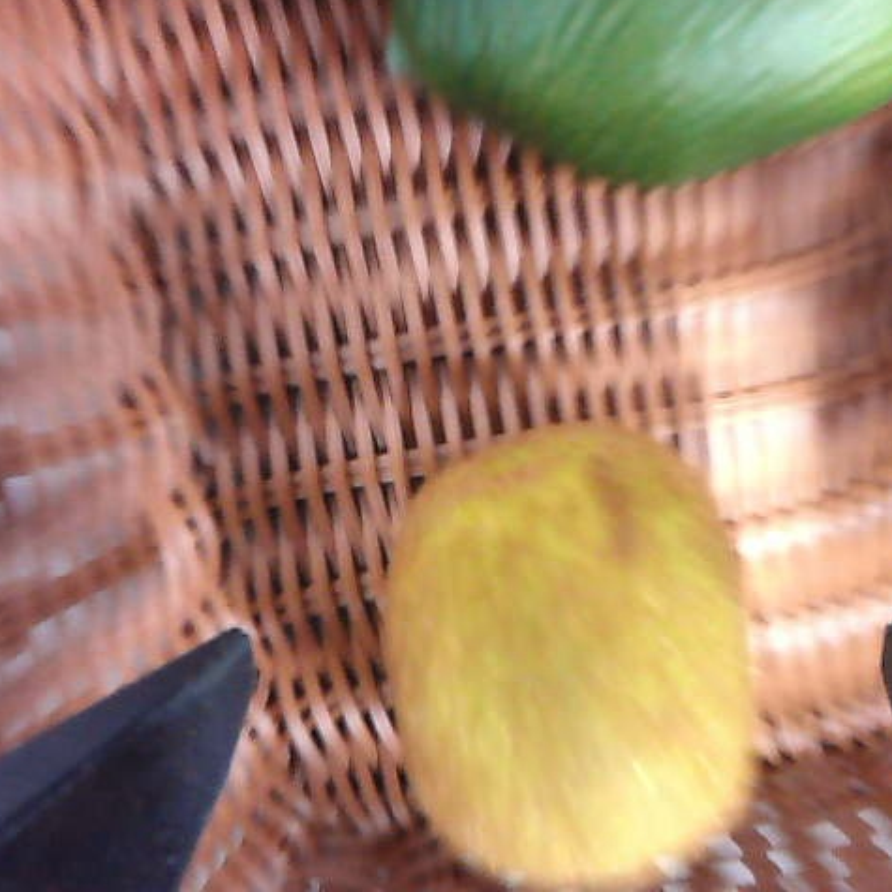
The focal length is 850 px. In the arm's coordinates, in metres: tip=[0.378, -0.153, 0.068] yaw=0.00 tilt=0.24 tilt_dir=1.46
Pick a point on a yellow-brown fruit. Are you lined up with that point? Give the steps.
Yellow-brown fruit: pixel (568, 650)
Going straight down, the gripper lands at: (578, 647)
Offset right in the image ≈ -0.002 m
Offset up in the image ≈ 0.004 m
Image right, in the arm's axes = (cos(yaw), sin(yaw)) = (cos(0.00), sin(0.00)) = (1.000, 0.000)
Image up, in the arm's axes = (-sin(yaw), cos(yaw)) = (0.000, 1.000)
Move = offset right × image right + offset up × image up = -0.002 × (1.000, 0.000) + 0.004 × (0.000, 1.000) = (-0.002, 0.004) m
Target = tip + move = (0.378, -0.153) + (-0.002, 0.004) = (0.376, -0.149) m
Length of the move = √((-0.002)² + 0.004²) = 0.004 m
Lined up (within 0.02 m)? 0.004 < 0.02, so yes
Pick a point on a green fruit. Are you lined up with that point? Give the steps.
Green fruit: pixel (680, 68)
Going straight down, the gripper lands at: (578, 647)
Offset right in the image ≈ 0.013 m
Offset up in the image ≈ 0.078 m
Image right, in the arm's axes = (cos(yaw), sin(yaw)) = (cos(0.00), sin(0.00)) = (1.000, 0.000)
Image up, in the arm's axes = (-sin(yaw), cos(yaw)) = (0.000, 1.000)
Move = offset right × image right + offset up × image up = 0.013 × (1.000, 0.000) + 0.078 × (0.000, 1.000) = (0.013, 0.078) m
Target = tip + move = (0.378, -0.153) + (0.013, 0.078) = (0.391, -0.075) m
Length of the move = √(0.013² + 0.078²) = 0.079 m
Lined up (within 0.02 m)? 0.079 ≥ 0.02, so no
